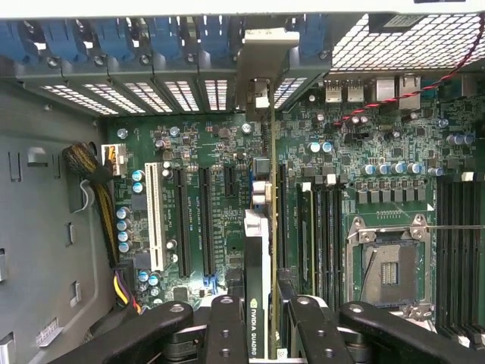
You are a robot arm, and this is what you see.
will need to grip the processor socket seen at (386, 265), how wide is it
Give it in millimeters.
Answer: About 78 mm
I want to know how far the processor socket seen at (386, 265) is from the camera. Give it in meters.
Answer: About 0.261 m
